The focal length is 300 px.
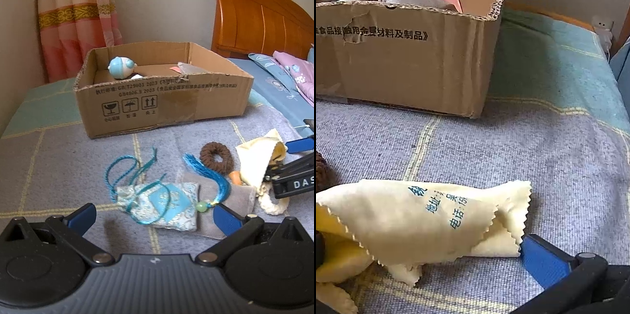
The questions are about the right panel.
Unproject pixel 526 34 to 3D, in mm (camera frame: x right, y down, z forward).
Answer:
(60, -132, 308)

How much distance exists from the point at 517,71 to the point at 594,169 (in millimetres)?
113

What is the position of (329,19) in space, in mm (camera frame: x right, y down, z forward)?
(-82, -84, 154)

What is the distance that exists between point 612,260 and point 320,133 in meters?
0.20

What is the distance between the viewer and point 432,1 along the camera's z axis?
0.22 m

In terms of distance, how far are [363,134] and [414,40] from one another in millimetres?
71

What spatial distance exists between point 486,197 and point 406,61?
3.65 inches

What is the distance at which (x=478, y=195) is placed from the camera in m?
0.16

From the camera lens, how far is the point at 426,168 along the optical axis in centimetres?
18.2

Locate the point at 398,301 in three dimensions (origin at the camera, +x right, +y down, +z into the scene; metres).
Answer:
(-0.033, 0.068, 0.129)

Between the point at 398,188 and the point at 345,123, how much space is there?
0.10m

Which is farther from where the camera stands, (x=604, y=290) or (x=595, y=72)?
(x=595, y=72)

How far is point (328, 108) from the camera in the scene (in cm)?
20.3

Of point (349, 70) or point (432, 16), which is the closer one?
point (432, 16)

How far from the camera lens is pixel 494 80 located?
0.24 metres

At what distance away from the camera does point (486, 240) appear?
14.4cm

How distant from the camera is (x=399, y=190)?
0.382ft

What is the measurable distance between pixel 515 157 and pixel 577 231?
60 millimetres

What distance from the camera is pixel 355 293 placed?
0.417 feet

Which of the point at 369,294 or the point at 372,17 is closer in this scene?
the point at 369,294

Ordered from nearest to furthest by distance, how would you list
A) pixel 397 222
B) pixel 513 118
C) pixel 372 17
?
1. pixel 397 222
2. pixel 372 17
3. pixel 513 118

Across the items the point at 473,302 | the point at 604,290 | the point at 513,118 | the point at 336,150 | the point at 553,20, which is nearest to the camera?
the point at 604,290

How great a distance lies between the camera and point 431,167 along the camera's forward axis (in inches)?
7.17
